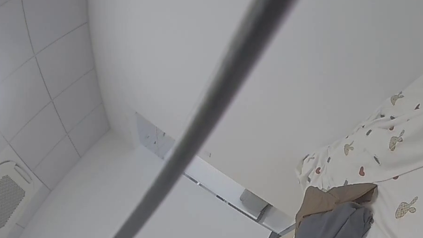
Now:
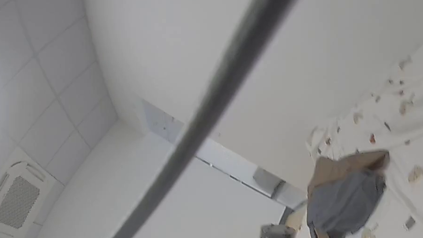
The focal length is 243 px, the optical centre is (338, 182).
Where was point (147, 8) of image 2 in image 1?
[149, 24]
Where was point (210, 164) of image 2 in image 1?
[198, 183]
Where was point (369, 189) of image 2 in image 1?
[357, 222]
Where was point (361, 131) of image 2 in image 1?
[350, 163]
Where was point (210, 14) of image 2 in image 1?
[210, 37]
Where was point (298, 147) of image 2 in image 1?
[287, 174]
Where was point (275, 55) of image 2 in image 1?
[271, 82]
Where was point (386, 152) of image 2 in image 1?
[374, 186]
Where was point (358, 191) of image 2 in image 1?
[346, 223]
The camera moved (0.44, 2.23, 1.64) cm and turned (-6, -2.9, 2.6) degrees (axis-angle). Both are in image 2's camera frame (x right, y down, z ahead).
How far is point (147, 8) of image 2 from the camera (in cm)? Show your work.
Match in image 1: (149, 24)
Lens distortion: too large to triangulate
Depth ≈ 113.5 cm
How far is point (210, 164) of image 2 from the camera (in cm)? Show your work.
Match in image 1: (198, 183)
Lens distortion: too large to triangulate
Depth ≈ 338.8 cm
